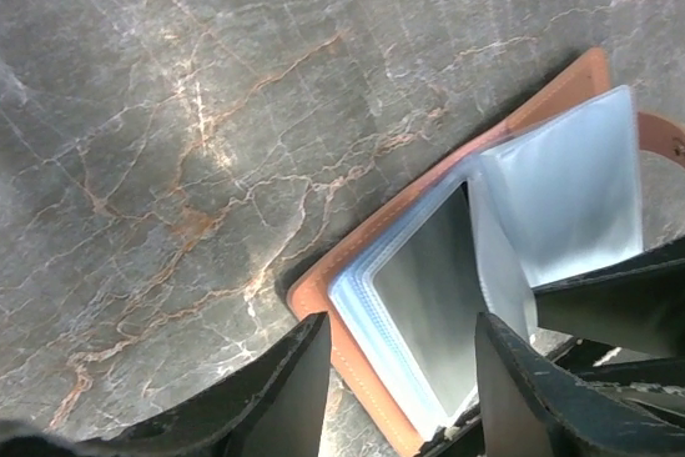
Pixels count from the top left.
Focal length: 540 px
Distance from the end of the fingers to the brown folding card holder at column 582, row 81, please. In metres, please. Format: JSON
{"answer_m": 0.135}
